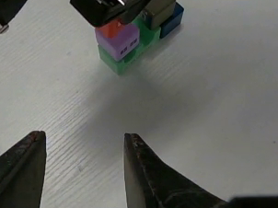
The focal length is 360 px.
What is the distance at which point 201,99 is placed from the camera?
37.1cm

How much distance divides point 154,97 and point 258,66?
0.110 metres

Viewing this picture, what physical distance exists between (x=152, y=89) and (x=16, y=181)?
0.933 ft

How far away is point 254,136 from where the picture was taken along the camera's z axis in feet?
1.190

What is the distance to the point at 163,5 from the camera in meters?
0.332

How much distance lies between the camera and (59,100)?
36.7 cm

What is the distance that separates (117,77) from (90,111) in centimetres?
4.5

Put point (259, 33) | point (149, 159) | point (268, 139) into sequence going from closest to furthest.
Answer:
point (149, 159) → point (268, 139) → point (259, 33)

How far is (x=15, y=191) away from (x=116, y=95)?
279 mm

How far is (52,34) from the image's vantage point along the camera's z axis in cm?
38.7

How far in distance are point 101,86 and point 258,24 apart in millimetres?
177

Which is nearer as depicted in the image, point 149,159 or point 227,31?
point 149,159

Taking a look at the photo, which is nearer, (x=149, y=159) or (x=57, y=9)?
(x=149, y=159)

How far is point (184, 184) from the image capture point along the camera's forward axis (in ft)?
0.305

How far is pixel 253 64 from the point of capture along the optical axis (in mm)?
382

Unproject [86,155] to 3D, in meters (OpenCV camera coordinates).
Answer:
(-0.052, 0.050, 0.354)

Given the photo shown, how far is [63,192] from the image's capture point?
34.4cm

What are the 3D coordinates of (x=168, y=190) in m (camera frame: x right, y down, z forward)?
(0.007, 0.021, 0.087)

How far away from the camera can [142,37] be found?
1.178ft

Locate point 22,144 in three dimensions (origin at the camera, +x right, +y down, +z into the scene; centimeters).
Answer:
(-4.0, 1.4, 12.1)

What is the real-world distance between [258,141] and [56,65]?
0.707ft

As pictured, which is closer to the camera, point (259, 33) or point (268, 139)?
point (268, 139)

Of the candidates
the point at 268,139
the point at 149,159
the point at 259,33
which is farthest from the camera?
the point at 259,33
